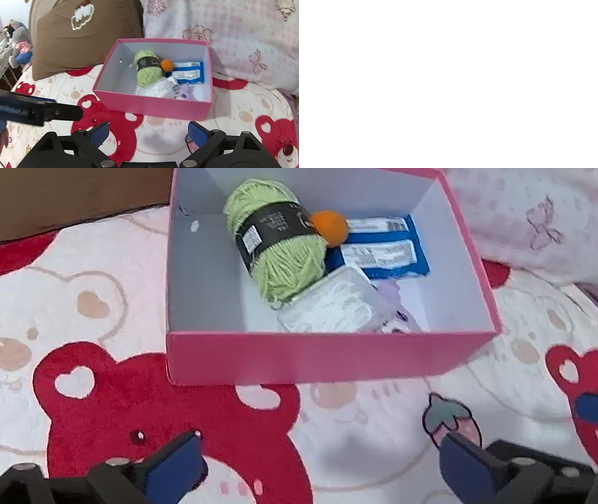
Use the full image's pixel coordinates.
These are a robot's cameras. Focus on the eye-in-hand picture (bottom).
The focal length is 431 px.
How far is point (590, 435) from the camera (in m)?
0.418
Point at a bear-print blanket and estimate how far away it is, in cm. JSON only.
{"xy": [26, 341], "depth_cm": 30.5}
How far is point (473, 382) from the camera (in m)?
0.413
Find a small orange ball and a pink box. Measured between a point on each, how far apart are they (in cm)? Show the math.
Small orange ball: pixel (331, 223), depth ~ 38.9 cm
Pink box: pixel (324, 358), depth ~ 31.4 cm
Offset in the image plane ~ 12.2 cm
Depth offset = 38.9 - 31.4 = 7.5 cm
Total distance = sqrt(offset in the image plane**2 + depth offset**2) = sqrt(12.2**2 + 7.5**2) = 14.3 cm
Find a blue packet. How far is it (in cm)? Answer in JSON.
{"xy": [387, 252], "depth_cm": 43.0}
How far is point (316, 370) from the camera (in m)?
0.338
